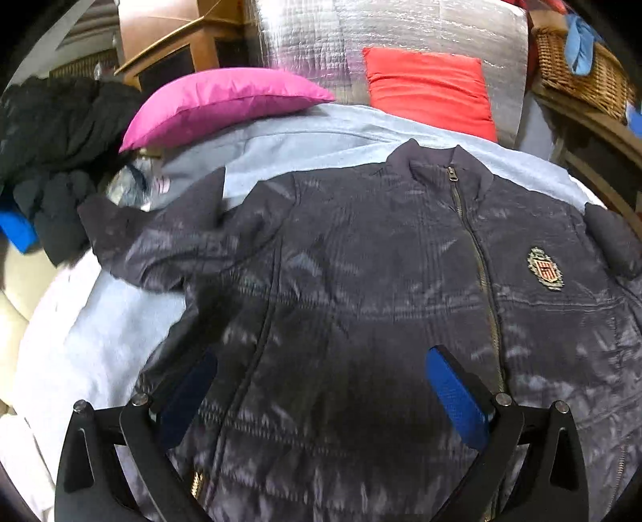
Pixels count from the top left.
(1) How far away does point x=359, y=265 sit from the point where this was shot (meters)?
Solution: 0.192 m
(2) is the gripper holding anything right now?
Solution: no, its jaws are open over the dark jacket with nothing gripped between them.
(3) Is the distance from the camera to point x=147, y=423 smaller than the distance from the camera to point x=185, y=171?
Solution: yep
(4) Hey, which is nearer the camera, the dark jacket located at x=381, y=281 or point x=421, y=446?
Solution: point x=421, y=446
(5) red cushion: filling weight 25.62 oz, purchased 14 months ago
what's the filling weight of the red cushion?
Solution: 25.62 oz
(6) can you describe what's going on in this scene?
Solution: a dark jacket with a brass-coloured zip and a small crest is spread out on light blue and white bedding, with two black gripper fingers with blue pads reaching in from below. behind it are a pink pillow, a red cushion and a shiny silver quilted panel. there's a pile of black clothing on the left and a wicker basket at the top right.
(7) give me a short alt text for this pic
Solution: dark zip jacket laid out on a bed
